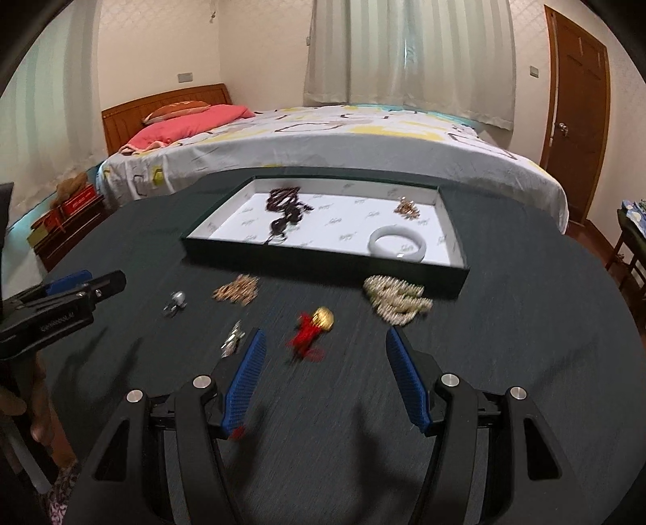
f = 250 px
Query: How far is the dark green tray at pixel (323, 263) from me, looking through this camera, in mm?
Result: Depth: 234 mm.
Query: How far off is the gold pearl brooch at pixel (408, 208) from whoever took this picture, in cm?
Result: Maybe 34.0 cm.
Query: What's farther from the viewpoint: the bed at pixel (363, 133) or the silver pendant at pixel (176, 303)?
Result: The bed, I'd say.
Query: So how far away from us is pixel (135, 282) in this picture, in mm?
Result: Estimated at 257 mm.
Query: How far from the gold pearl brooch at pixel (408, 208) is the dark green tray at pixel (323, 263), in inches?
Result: Best guess: 7.2 in.
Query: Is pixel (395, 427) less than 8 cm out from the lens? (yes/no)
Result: no
